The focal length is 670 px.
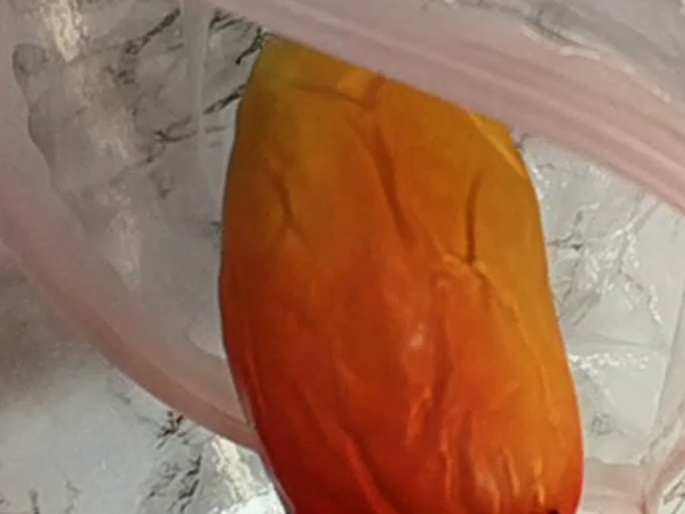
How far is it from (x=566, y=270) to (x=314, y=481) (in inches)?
6.46

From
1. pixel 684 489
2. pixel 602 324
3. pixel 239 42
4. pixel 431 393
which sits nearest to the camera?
pixel 431 393

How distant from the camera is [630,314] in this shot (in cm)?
23.5

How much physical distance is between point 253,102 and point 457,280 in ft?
0.119

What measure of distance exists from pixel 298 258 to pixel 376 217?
0.011 meters

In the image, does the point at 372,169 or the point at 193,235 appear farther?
the point at 193,235

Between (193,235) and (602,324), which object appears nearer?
(193,235)

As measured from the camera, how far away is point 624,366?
0.769ft

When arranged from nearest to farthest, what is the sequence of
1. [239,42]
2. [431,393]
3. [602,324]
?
[431,393] → [239,42] → [602,324]

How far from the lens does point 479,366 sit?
7.8 centimetres

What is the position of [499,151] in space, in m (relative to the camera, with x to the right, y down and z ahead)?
(0.020, -0.013, 0.084)

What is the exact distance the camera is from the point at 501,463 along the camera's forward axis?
78 mm

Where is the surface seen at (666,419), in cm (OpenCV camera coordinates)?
(12.9, 6.8, 24.4)

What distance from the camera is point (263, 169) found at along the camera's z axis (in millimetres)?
83

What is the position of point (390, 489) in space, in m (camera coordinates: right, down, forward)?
(0.005, 0.028, 0.079)

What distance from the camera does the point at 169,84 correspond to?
17.2 cm

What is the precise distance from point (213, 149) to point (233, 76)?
0.069 feet

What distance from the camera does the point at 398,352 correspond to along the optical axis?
0.078 metres

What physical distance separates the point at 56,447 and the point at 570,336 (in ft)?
0.552

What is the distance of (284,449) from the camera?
8.3 cm

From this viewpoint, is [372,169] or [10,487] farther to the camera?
[10,487]

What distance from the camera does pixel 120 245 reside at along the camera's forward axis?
0.169 m
